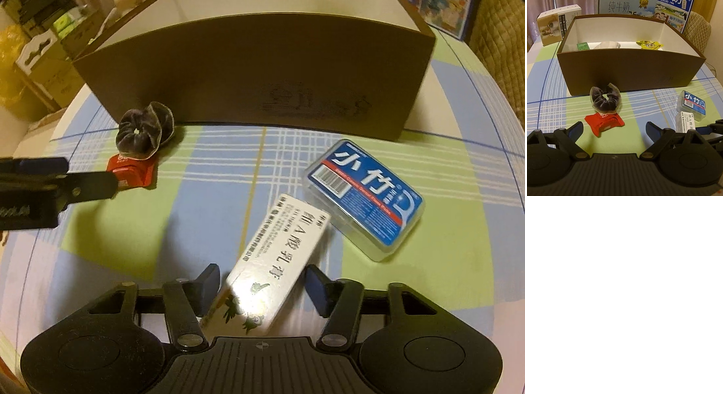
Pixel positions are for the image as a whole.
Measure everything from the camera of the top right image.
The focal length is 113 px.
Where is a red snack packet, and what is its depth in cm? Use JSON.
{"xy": [605, 122], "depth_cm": 20.4}
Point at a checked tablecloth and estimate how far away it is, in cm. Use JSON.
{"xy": [534, 84], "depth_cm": 26.6}
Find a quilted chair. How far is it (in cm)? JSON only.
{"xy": [697, 28], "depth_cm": 55.3}
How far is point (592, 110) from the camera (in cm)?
24.1
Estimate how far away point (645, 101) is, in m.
0.265
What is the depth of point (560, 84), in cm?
27.3
